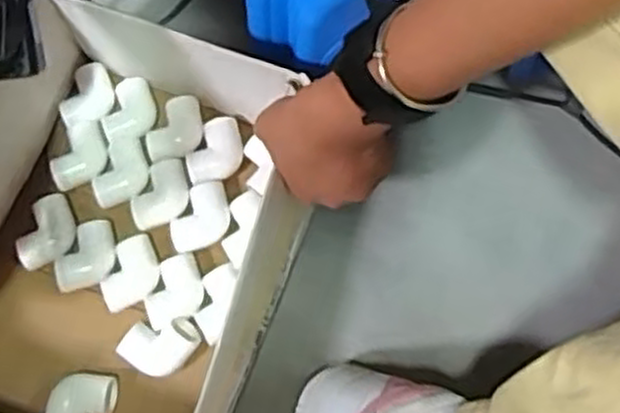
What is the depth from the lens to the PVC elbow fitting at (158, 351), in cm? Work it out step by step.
Edges: (116, 347), (198, 347)
Physical span parallel to the image plane ~ 5.9 cm
Apparent span = 198 - 116 = 82 px
Focal length ~ 780 px
Distance = focal length * physical span / apparent span = 780 * 5.9 / 82 = 56.1 cm
